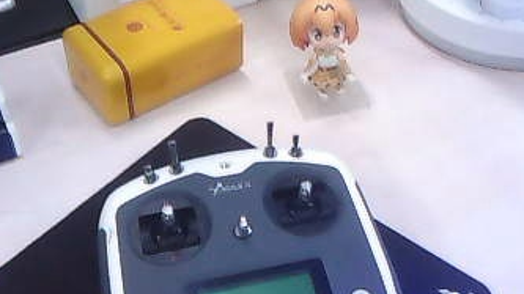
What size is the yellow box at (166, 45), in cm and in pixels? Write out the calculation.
True size: about 15.3 cm
Edges: (74, 83), (238, 17)
Size in the image = sqrt((238 - 74)^2 + (83 - 17)^2) = 177 px
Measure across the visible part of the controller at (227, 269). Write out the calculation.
True size: about 17.0 cm
Edges: (104, 292), (379, 241)
Size in the image = sqrt((379 - 104)^2 + (292 - 241)^2) = 280 px
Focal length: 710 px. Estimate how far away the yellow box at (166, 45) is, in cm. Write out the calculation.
Distance from the camera = focal length * true size / size in the image = 710 * 15.3 / 177 = 61.4 cm
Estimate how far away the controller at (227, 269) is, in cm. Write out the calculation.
Distance from the camera = focal length * true size / size in the image = 710 * 17.0 / 280 = 43.1 cm
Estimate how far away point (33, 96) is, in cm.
62.5
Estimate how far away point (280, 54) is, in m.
0.674
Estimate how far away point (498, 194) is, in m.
0.546
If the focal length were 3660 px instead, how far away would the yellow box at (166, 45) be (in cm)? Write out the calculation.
Distance from the camera = focal length * true size / size in the image = 3660 * 15.3 / 177 = 316.4 cm
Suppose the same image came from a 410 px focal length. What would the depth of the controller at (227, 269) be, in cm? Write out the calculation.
Distance from the camera = focal length * true size / size in the image = 410 * 17.0 / 280 = 24.9 cm
